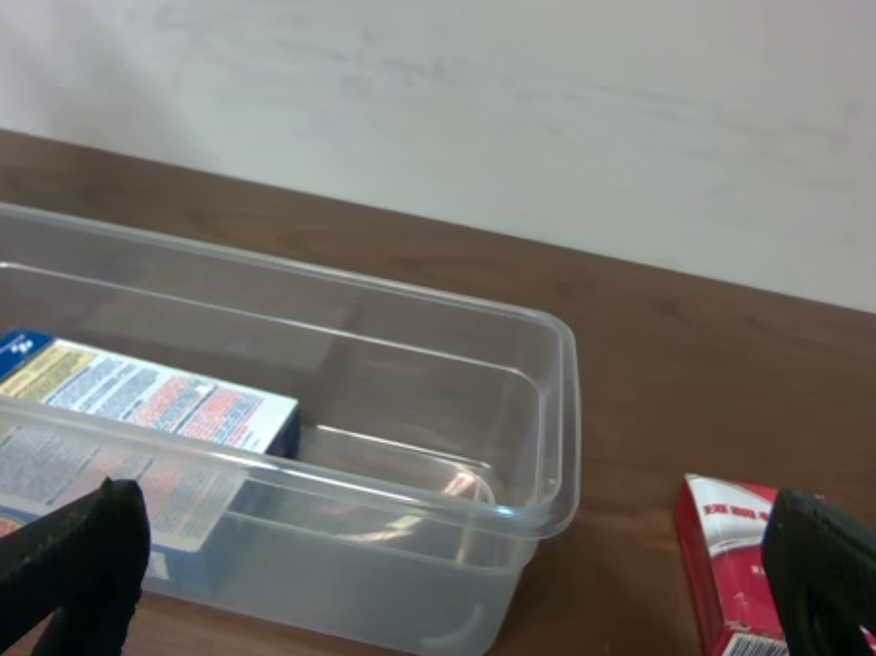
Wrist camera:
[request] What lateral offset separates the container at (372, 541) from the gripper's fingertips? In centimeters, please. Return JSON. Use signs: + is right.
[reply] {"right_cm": -2.9}
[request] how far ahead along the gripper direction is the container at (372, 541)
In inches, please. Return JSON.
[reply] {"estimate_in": 3.6}
